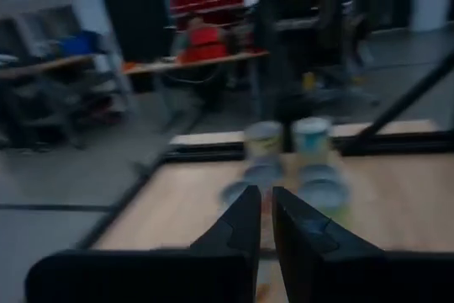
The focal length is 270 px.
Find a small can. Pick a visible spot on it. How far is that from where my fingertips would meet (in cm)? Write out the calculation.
Where the fingertips would meet: pixel (271, 202), depth ≈ 11.0 cm
Small can: pixel (309, 127), depth ≈ 48.2 cm
Forward = object depth - fingertip depth = 48.2 - 11.0 = 37.2 cm
Right of the fingertips ≈ 10.3 cm
Down from the fingertips ≈ -6.7 cm
Straight-line distance = √(forward² + right² + down²) = √(37.2² + 10.3² + (-6.7)²) = 39.2 cm
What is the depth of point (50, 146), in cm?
367.4
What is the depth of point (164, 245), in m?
0.486
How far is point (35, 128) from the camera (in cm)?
353.1
